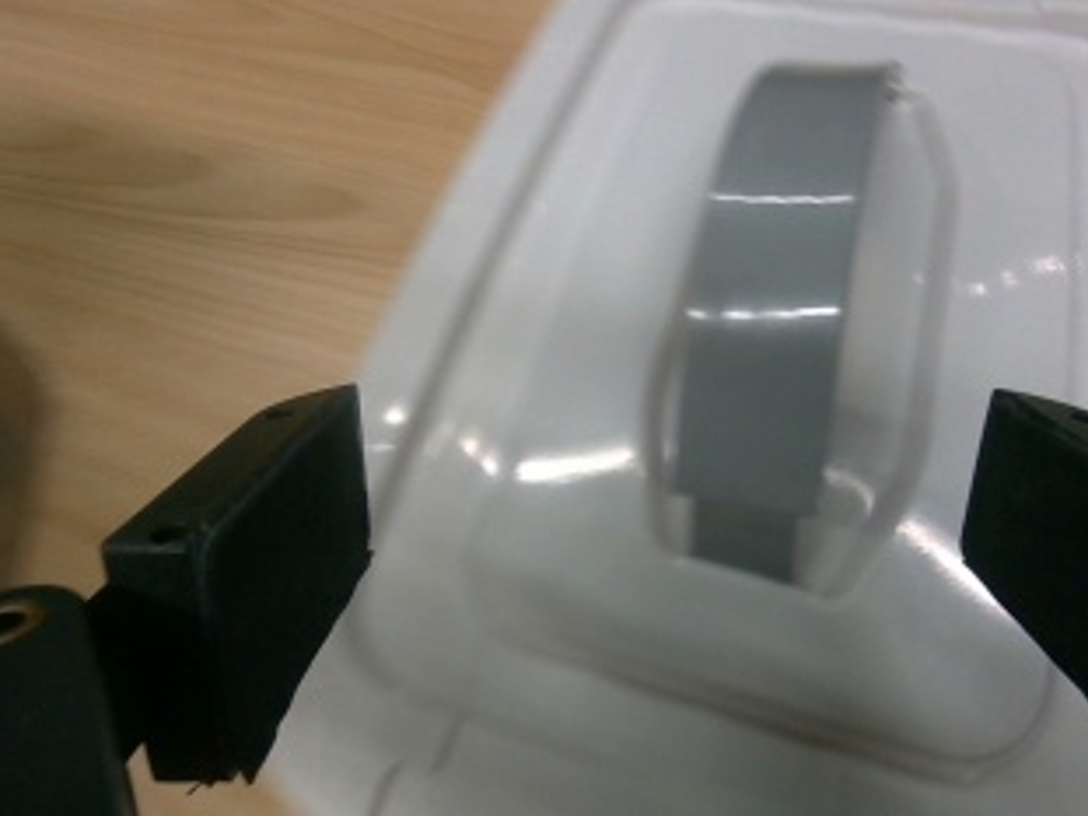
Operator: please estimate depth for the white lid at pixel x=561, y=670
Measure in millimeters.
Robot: Approx. 134 millimeters.
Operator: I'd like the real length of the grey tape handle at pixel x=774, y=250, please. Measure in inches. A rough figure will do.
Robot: Approx. 4 inches.
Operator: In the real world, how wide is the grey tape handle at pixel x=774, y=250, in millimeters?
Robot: Approx. 24 millimeters.
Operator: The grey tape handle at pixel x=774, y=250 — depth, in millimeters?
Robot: Approx. 121 millimeters.
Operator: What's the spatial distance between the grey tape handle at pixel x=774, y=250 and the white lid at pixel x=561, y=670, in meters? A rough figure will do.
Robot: Approx. 0.08 meters.
